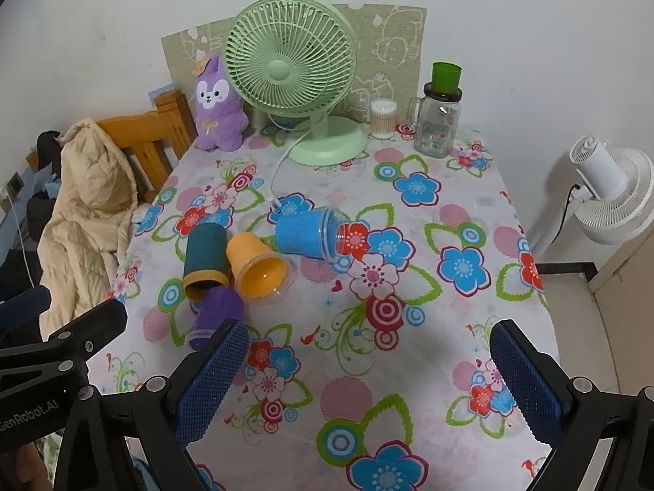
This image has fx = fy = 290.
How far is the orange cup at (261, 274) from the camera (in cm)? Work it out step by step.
Real span ≈ 8.6 cm
Endpoints: (253, 233), (267, 297)
Apparent span = √((267 - 253)² + (297 - 233)²) = 66 px
Distance from the camera = focal length × real span / apparent span = 290 × 8.6 / 66 = 37.8 cm
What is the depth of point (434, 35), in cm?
48.8
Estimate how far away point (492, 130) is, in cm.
66.1
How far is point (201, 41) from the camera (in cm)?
46.2
